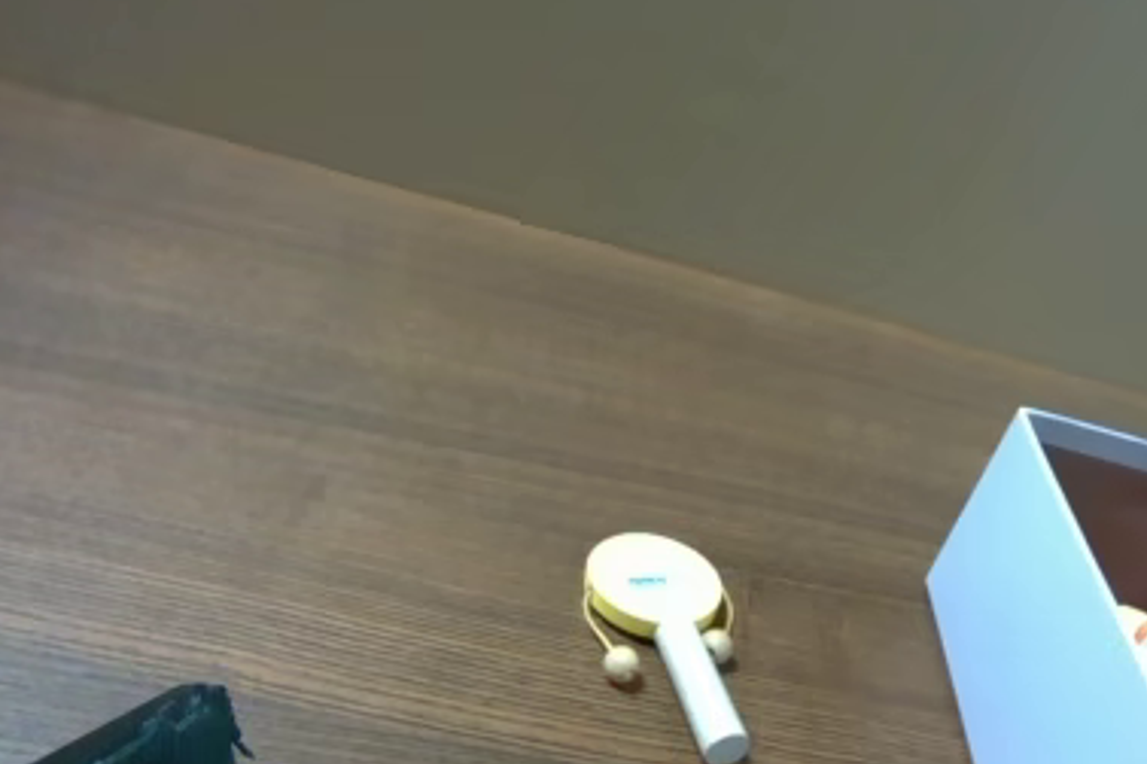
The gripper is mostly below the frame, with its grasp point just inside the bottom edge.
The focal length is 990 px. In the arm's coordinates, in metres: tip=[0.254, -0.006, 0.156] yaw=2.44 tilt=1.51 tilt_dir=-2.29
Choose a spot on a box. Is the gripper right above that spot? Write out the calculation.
Box: pixel (1069, 762)
Going straight down, the gripper lands: below the image
Offset right in the image ≈ 0.142 m
Offset up in the image ≈ 0.124 m
Image right, in the arm's axes = (cos(yaw), sin(yaw)) = (cos(2.44), sin(2.44)) = (-0.764, 0.645)
Image up, in the arm's axes = (-sin(yaw), cos(yaw)) = (-0.645, -0.764)
Move = offset right · image right + offset up · image up = 0.142 · (-0.764, 0.645) + 0.124 · (-0.645, -0.764) = (-0.188, -0.003) m
Target = tip + move = (0.254, -0.006) + (-0.188, -0.003) = (0.066, -0.009) m
Distance to move = √((-0.188)² + (-0.003)²) = 0.188 m
Lined up (within 0.02 m)? 0.188 ≥ 0.02, so no
